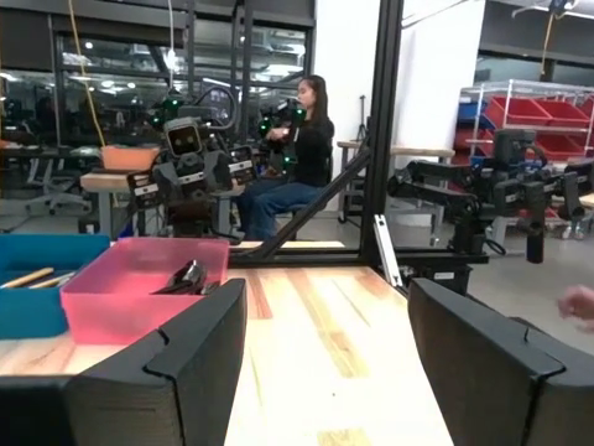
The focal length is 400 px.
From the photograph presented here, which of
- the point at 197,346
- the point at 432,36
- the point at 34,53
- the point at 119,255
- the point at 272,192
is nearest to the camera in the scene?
the point at 197,346

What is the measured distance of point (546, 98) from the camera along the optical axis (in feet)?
13.081

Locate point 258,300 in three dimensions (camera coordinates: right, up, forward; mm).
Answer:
(-60, -118, 610)

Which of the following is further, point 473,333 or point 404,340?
point 404,340

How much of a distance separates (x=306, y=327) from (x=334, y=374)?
0.108m

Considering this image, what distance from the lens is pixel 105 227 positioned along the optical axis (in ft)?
6.604

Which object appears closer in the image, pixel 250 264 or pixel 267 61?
pixel 250 264

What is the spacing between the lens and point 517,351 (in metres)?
0.066

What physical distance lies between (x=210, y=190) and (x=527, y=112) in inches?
165.98

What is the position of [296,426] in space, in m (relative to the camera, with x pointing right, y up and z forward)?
(-0.001, -0.181, 0.353)

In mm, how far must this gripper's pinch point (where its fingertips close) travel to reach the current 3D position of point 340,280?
615

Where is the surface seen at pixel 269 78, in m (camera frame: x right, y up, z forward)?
(-0.330, 1.699, 4.730)

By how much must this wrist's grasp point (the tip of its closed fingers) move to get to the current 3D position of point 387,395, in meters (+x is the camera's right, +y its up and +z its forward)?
(0.084, -0.155, 0.295)

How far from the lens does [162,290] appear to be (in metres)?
0.614

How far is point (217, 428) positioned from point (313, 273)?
2.187ft

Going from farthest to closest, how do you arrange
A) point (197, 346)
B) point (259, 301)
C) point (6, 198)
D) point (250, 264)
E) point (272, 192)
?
point (6, 198) > point (272, 192) > point (250, 264) > point (259, 301) > point (197, 346)

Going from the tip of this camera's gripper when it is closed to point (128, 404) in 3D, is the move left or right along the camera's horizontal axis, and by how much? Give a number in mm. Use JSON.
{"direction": "left", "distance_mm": 28}

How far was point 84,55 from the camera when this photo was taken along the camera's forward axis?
415.0 cm

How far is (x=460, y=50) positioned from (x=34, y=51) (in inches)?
161.68

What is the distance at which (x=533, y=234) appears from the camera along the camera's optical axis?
76.3 cm

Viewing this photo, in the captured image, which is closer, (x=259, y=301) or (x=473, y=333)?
(x=473, y=333)

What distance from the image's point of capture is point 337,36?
4578mm

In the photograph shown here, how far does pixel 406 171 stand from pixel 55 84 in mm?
4119

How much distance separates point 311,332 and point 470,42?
383.4cm

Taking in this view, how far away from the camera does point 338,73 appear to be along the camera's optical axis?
4.660m

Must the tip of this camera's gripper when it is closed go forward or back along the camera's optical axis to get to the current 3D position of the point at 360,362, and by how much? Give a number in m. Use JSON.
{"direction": "forward", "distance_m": 0.351}

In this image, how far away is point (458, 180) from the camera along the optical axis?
869mm
